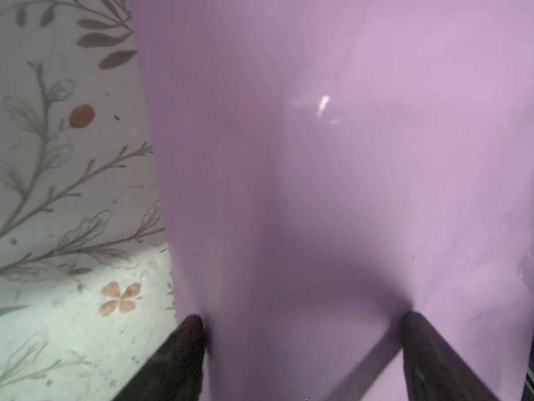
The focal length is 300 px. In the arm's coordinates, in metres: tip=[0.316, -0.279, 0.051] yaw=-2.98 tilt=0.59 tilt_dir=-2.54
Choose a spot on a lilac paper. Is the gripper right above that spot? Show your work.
Lilac paper: pixel (371, 40)
Going straight down, the gripper lands at: (303, 332)
Gap right in the picture ≈ 0.001 m
Gap up in the picture ≈ 0.079 m
Picture right, in the arm's axes = (cos(yaw), sin(yaw)) = (cos(-2.98), sin(-2.98)) = (-0.987, -0.161)
Picture up, in the arm's axes = (-sin(yaw), cos(yaw)) = (0.161, -0.987)
Move = gap right × picture right + gap up × picture up = 0.001 × (-0.987, -0.161) + 0.079 × (0.161, -0.987) = (0.012, -0.078) m
Goal = tip + move = (0.316, -0.279) + (0.012, -0.078) = (0.328, -0.357) m
Distance to move = √(0.012² + (-0.078)²) = 0.079 m
Lined up (within 0.02 m)? 0.079 ≥ 0.02, so no
